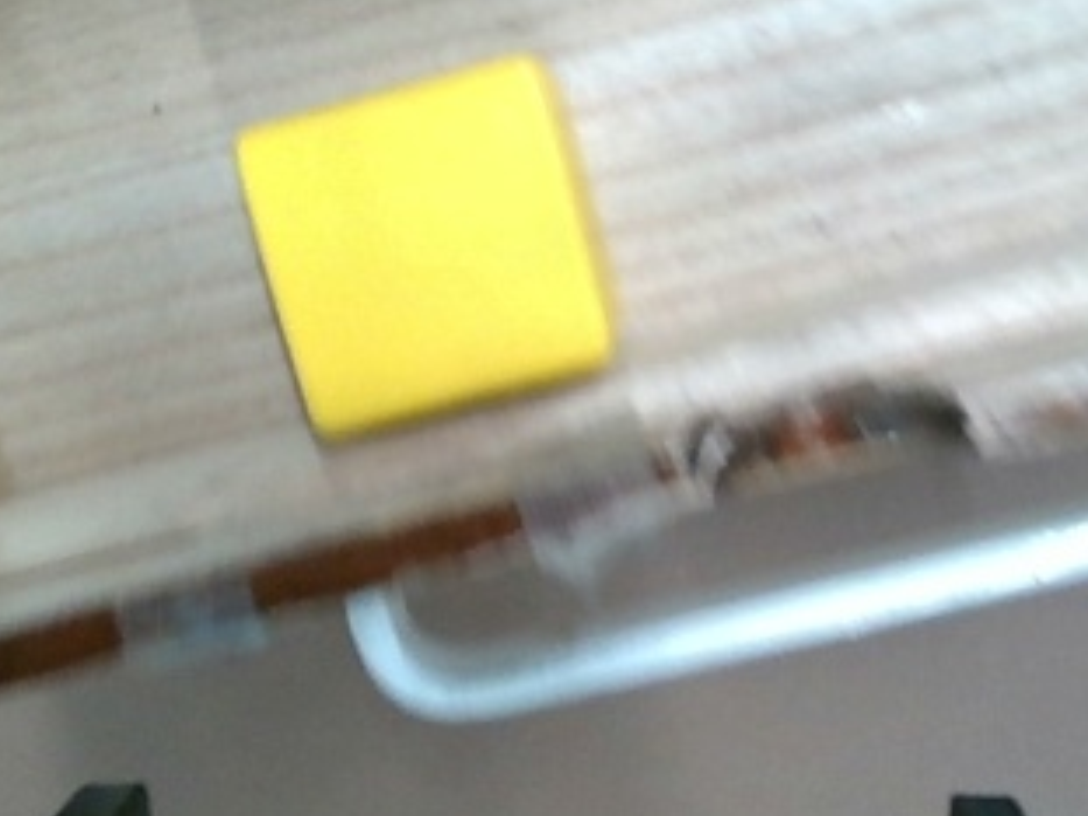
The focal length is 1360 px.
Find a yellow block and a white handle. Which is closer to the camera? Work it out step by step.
Yellow block: pixel (421, 208), depth ≈ 20.7 cm
White handle: pixel (809, 593), depth ≈ 23.7 cm
Compare the depths: 20.7 < 23.7
Closer to the camera: yellow block
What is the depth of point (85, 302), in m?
0.259
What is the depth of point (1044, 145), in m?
0.254
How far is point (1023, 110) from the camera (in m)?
0.253
